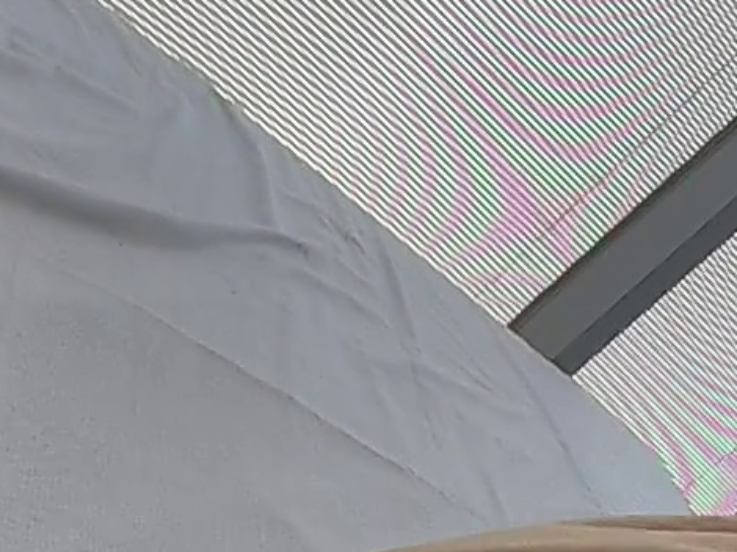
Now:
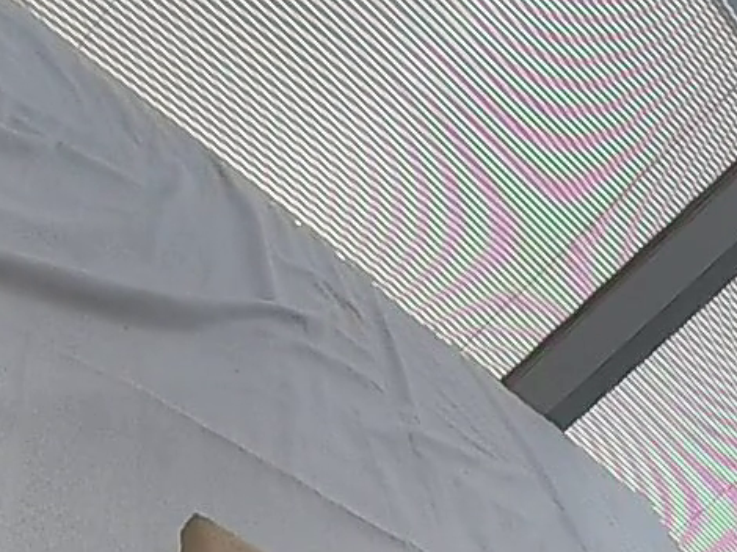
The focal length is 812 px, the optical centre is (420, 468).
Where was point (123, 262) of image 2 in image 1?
[119, 187]
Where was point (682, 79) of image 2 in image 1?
[693, 32]
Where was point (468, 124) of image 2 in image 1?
[473, 71]
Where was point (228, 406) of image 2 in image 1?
[224, 331]
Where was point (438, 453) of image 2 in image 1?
[438, 395]
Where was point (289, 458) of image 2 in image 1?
[286, 386]
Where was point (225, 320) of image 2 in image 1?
[222, 250]
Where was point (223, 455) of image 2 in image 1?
[218, 377]
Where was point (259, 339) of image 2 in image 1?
[257, 270]
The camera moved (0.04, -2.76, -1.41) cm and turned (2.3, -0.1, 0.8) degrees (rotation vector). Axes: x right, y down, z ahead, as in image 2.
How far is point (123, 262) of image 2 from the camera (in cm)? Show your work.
Same point in image 1: (119, 187)
Lens distortion: too large to triangulate
Depth ≈ 61.4 cm
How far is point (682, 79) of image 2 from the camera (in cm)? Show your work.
Same point in image 1: (693, 32)
Lens distortion: too large to triangulate
Depth ≈ 129.6 cm
